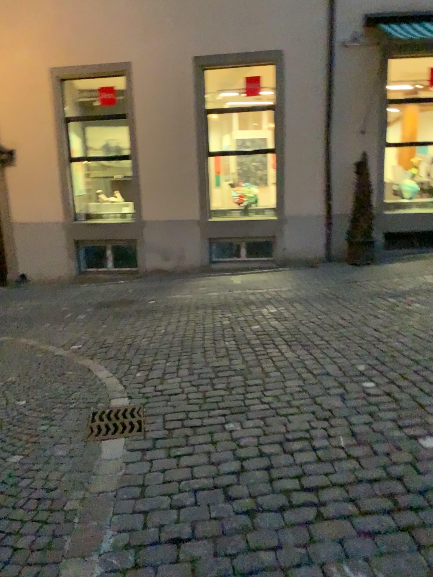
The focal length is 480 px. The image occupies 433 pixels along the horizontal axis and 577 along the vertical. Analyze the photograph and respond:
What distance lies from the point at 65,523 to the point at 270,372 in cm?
229

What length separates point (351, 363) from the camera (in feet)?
13.7

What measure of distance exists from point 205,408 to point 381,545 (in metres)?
1.72

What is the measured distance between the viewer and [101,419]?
3.37 meters

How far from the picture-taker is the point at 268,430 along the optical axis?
10.0ft

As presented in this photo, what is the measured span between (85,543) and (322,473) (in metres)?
1.21

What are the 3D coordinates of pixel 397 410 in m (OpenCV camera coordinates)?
(1.20, 0.85, 3.17)

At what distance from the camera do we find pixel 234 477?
2.53 m

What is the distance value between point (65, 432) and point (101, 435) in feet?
0.85

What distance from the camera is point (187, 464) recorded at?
2707mm

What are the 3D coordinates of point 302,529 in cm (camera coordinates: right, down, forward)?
(38, 108, 209)

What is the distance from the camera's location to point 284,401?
350cm

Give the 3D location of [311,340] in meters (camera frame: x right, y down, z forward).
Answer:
(0.99, 0.60, 4.92)

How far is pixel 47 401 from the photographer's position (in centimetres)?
374

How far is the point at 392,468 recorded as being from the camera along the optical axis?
249cm

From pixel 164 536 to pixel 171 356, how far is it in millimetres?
2722

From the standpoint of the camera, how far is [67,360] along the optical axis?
188 inches
